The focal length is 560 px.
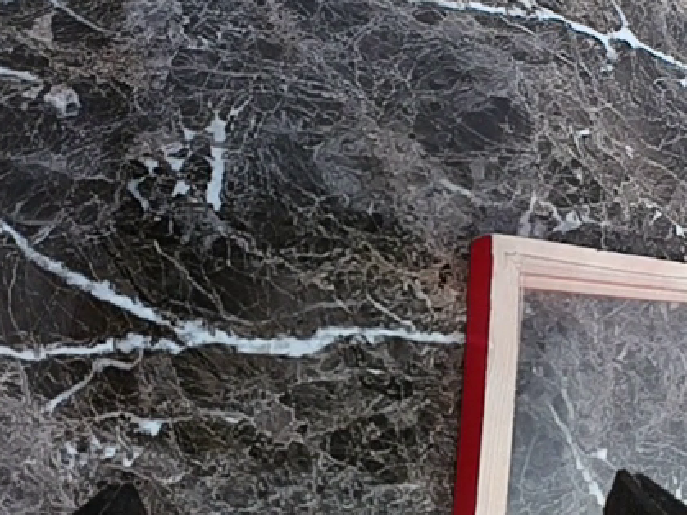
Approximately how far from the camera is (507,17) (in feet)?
0.928

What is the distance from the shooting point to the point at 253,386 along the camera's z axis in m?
0.217

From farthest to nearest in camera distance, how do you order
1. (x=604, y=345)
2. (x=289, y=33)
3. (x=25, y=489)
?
(x=604, y=345), (x=289, y=33), (x=25, y=489)

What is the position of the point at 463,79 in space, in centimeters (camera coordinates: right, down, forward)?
(6.0, -8.8, 26.7)

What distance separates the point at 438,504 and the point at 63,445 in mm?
159

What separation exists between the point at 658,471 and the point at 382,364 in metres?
0.188

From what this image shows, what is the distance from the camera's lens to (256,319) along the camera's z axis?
0.221m

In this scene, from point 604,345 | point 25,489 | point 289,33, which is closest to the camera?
point 25,489

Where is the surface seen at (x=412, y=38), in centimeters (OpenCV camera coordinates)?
(3.4, -10.7, 26.1)

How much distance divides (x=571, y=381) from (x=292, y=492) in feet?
0.481

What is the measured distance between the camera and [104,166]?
0.687ft

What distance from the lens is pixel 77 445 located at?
19.2cm

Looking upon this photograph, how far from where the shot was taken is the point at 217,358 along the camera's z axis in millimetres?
214

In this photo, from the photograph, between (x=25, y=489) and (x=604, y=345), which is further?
(x=604, y=345)

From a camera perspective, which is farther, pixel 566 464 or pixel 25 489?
pixel 566 464

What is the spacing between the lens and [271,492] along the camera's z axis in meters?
0.213

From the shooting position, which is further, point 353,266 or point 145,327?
point 353,266

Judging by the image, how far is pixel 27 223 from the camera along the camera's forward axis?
0.197m

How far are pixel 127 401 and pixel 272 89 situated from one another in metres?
0.142

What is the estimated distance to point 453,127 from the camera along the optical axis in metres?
0.261

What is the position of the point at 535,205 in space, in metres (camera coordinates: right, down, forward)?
(0.096, -0.025, 0.270)

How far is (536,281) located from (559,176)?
6.0cm
